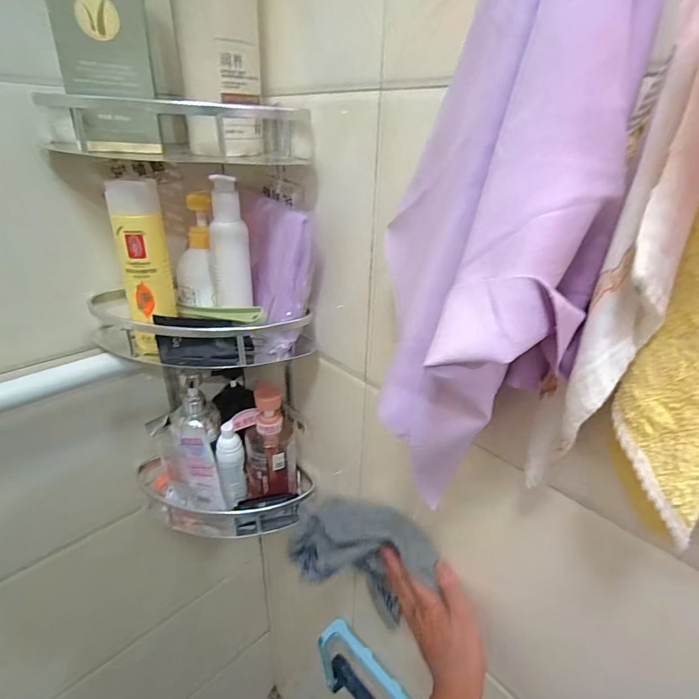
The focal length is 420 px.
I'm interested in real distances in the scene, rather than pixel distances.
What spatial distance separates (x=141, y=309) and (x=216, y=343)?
97mm

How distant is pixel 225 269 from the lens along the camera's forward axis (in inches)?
19.86

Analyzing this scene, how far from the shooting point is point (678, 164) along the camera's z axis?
186 millimetres

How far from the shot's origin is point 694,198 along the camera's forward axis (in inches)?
7.54

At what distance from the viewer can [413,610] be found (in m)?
0.49

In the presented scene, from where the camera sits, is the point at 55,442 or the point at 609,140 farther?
the point at 55,442

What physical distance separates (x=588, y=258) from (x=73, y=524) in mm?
1323

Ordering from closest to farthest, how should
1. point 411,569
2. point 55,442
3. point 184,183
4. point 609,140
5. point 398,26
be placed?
point 609,140 < point 398,26 < point 411,569 < point 184,183 < point 55,442

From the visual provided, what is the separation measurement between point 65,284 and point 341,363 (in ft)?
1.35

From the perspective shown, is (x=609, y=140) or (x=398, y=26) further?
(x=398, y=26)

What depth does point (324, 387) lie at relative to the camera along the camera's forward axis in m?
0.58

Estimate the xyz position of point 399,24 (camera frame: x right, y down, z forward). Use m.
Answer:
(0.040, -0.261, 0.338)

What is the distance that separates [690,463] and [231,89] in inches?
18.69

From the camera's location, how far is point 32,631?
67.0cm

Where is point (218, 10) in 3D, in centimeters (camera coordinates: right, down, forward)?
(-12.0, -31.0, 38.5)

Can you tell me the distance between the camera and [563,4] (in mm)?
196

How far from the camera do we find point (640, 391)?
0.751 ft

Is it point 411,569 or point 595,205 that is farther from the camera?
point 411,569

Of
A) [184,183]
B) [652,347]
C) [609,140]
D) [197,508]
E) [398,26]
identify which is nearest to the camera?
[609,140]

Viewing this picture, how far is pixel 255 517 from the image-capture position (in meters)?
0.62

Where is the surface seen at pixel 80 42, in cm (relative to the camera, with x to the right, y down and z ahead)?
(-23.7, -27.1, 37.2)

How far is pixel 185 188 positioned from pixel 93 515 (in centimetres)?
102.3

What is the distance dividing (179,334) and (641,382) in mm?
422
